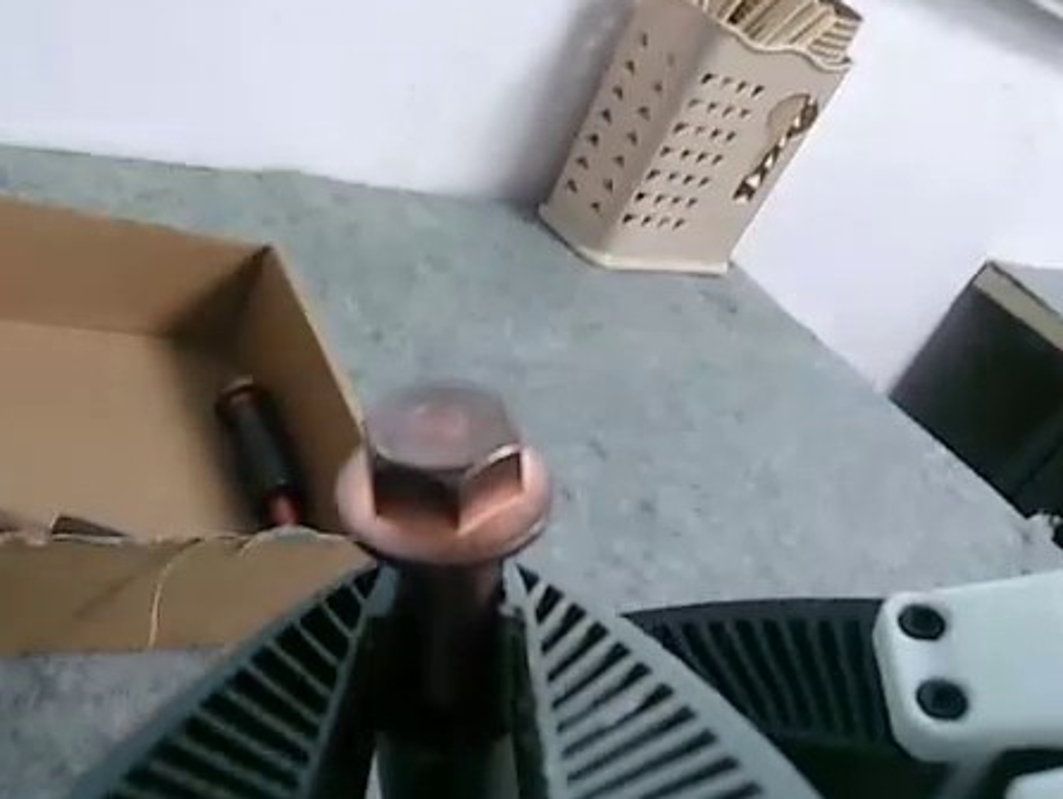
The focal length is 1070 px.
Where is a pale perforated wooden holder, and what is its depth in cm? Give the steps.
Location: (704, 108)
Endpoints: (633, 269), (742, 35)
Apparent size = √((742 − 633)² + (269 − 35)²) = 258 px
Real size ≈ 15.4 cm
Depth = focal length × real size ÷ apparent size = 1070 × 15.4 ÷ 258 = 63.9 cm
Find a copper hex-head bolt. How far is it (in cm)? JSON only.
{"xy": [454, 482], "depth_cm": 10.2}
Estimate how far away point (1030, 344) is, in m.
1.25
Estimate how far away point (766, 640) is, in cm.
13.8
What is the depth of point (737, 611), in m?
0.14
